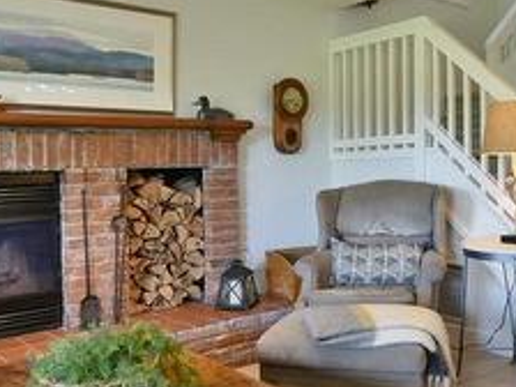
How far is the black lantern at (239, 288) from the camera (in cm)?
364.1
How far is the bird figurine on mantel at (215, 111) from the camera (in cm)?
380.3
